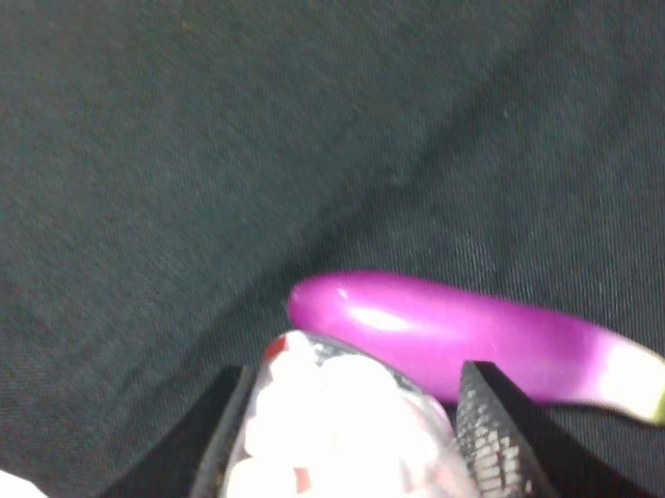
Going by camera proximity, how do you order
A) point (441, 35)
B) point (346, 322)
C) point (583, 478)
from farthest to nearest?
point (441, 35) > point (346, 322) > point (583, 478)

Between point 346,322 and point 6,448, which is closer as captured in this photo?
point 346,322

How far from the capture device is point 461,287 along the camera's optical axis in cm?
29.8

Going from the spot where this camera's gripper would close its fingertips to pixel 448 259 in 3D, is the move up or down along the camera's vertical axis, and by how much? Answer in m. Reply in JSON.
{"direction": "up", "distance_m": 0.026}

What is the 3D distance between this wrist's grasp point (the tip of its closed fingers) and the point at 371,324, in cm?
14.1

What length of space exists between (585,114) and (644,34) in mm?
44

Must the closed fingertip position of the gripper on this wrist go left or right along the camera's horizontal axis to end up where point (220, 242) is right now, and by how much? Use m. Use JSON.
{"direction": "left", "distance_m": 0.056}

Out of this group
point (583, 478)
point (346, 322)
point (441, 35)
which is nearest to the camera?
point (583, 478)

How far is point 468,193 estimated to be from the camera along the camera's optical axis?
0.969ft

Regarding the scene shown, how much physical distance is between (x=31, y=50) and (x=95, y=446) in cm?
25.3

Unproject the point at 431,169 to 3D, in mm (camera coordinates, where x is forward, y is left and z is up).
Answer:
(294, -45, 38)

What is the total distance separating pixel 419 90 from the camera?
0.291 metres

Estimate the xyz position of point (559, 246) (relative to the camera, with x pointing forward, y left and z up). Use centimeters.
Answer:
(29.8, -10.5, 0.2)

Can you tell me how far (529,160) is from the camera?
29.4cm

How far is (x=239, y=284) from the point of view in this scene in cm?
29.7

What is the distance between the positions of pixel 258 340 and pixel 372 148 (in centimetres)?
10.5

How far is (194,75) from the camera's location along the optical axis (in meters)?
0.290

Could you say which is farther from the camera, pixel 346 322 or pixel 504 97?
pixel 504 97

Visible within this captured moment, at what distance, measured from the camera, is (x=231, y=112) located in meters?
0.292

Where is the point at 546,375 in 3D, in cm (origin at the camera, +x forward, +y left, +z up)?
(25.7, -8.5, -5.0)

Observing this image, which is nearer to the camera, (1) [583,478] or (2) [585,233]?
(1) [583,478]

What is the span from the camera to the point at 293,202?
0.967ft

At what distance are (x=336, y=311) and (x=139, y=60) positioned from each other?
0.476 ft

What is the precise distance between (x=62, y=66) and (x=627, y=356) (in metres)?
0.279

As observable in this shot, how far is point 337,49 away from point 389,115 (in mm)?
38

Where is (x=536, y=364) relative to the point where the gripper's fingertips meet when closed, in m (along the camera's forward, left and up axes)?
(0.136, -0.079, -0.016)

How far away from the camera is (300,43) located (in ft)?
0.950
